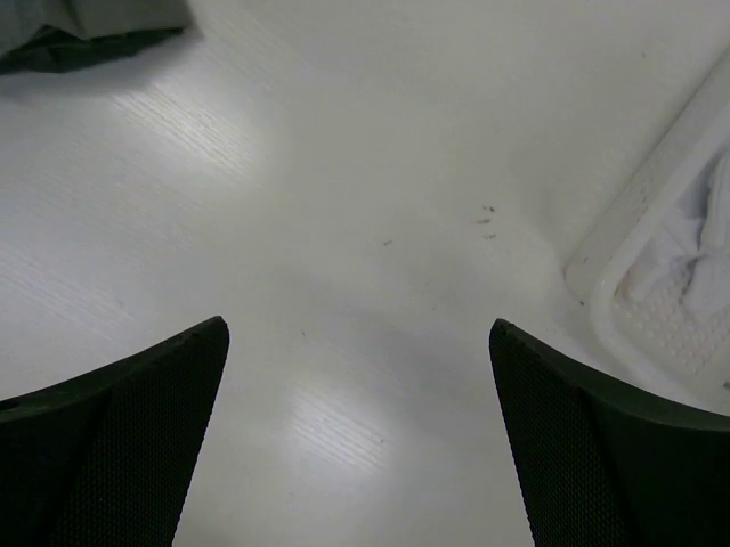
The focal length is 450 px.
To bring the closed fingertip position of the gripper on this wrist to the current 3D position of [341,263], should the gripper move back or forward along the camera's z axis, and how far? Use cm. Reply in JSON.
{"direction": "forward", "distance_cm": 19.9}

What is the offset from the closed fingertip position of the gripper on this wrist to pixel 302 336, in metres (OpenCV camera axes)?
(-0.051, 0.033, 0.204)

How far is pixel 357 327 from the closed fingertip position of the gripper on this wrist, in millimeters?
211

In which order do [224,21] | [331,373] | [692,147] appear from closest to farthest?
[692,147], [224,21], [331,373]

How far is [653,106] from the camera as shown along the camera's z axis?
0.365 m

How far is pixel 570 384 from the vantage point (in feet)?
0.291

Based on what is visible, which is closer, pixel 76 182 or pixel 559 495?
pixel 559 495

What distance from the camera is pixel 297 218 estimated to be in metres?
0.337

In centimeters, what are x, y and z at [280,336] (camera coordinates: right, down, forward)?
(-7.4, 5.2, 35.0)

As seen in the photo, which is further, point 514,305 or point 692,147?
point 514,305

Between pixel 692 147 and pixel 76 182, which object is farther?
pixel 76 182

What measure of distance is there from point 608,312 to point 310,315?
0.687ft

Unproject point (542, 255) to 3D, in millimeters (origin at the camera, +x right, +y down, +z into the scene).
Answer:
(139, -12, 373)

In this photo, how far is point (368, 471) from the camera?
1.253 feet

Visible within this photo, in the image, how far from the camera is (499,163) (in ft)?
1.160

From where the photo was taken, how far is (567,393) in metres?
0.088

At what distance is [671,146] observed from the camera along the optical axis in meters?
0.343

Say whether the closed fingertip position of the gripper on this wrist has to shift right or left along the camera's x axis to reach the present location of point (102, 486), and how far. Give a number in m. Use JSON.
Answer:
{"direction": "left", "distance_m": 0.044}

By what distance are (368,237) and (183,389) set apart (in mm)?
244

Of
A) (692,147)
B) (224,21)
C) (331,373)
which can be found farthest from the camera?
(331,373)

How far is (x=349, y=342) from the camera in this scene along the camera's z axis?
36.0 cm

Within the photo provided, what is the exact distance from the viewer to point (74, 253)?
1.040 feet

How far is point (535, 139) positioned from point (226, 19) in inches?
9.65

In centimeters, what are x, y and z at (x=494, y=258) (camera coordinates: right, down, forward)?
(9.8, -1.0, 36.7)

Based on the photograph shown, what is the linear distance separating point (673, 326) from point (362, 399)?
0.941 ft

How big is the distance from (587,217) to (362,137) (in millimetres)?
200

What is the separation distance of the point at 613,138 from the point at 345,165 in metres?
0.222
